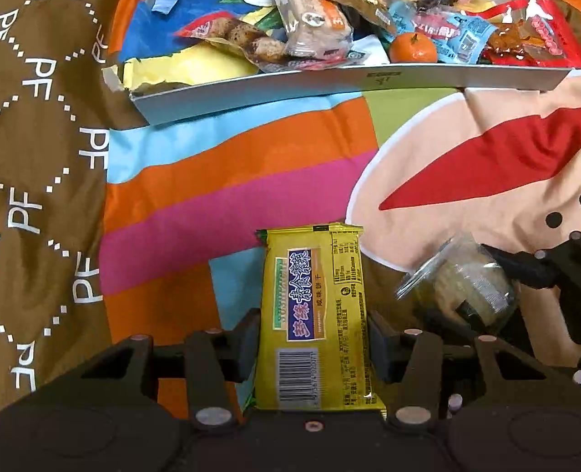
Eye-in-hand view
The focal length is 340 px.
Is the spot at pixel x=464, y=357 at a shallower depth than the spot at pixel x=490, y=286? Yes
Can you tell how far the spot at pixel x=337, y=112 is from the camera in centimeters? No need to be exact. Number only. 22
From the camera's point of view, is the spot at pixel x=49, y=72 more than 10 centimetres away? Yes
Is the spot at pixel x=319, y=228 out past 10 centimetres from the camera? Yes
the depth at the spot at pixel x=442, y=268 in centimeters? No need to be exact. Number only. 18
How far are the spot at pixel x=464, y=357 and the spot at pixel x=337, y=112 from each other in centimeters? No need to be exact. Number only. 18
